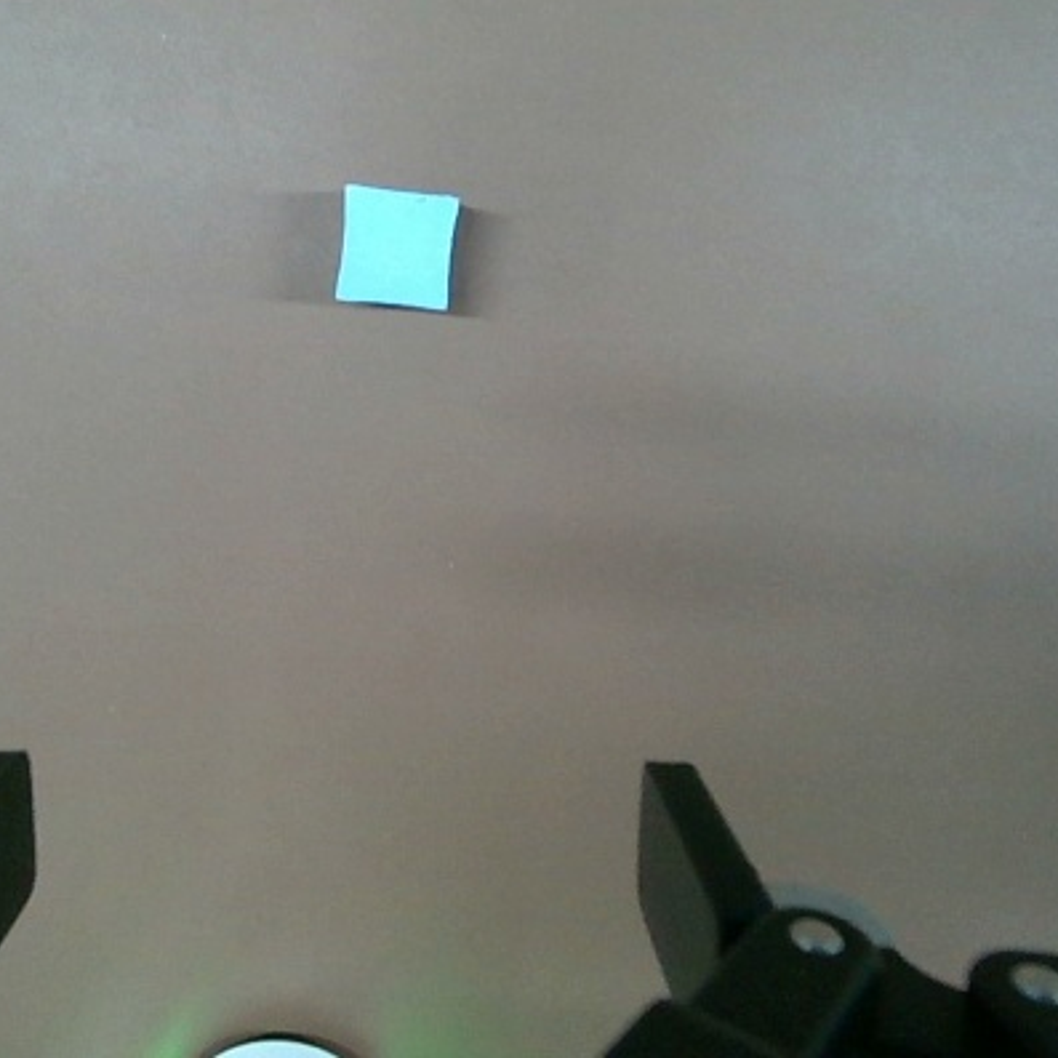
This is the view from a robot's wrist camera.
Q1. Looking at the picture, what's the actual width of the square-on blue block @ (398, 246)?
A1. About 57 millimetres

